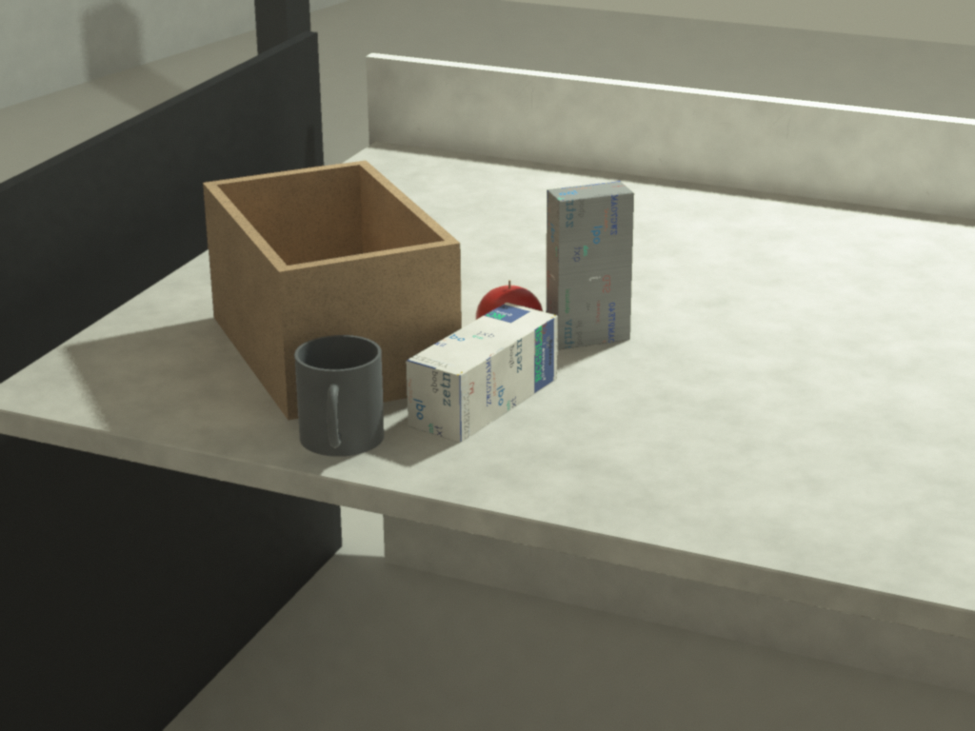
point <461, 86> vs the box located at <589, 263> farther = point <461, 86>
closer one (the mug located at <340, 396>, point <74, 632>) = mug located at <340, 396>
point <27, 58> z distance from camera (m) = 5.57
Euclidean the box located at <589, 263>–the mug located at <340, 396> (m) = 0.38
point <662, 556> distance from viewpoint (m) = 1.69
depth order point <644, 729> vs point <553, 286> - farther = point <644, 729>
